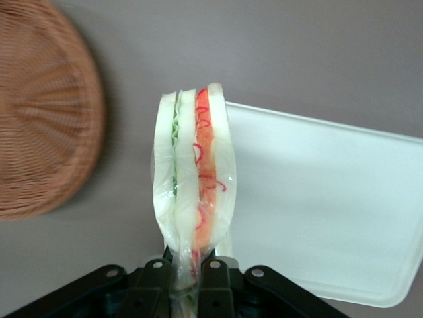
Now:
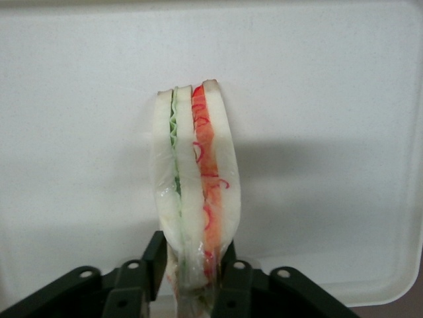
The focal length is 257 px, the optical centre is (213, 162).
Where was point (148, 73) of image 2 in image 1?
[296, 153]
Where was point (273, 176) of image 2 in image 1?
[342, 221]
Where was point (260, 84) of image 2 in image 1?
[352, 172]
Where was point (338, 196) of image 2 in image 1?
[374, 240]
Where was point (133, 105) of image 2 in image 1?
[282, 166]
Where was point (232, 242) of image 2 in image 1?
on the gripper
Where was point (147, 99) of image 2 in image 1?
[290, 165]
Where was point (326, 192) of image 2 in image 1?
[369, 237]
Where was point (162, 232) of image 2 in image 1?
on the gripper
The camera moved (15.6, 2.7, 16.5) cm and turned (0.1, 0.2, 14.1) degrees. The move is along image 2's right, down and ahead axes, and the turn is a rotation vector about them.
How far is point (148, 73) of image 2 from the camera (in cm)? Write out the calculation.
In image 1: (296, 153)
Lens distortion: small
With the camera's turn undone = (296, 153) rotated by (-0.1, -0.2, -14.1) degrees = (290, 134)
Shift in x = 290 - 148 = 142 px
Pixels from centre = 290 - 213 = 77 px
Depth = (focal length * move right - pixels from centre * move ahead) / shift = (257 * 15.6 - 77 * 16.5) / 142 = (4009.2 - 1270.5) / 142 = 2738.7 / 142 = 19.3 cm
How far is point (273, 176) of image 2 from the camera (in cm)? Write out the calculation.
In image 1: (342, 221)
Lens distortion: small
With the camera's turn undone = (342, 221) rotated by (-0.1, -0.2, -14.1) degrees = (351, 188)
Shift in x = 351 - 273 = 78 px
Pixels from centre = 351 - 213 = 138 px
Depth = (focal length * move right - pixels from centre * move ahead) / shift = (257 * 15.6 - 138 * 16.5) / 78 = (4009.2 - 2277) / 78 = 1732.2 / 78 = 22.2 cm
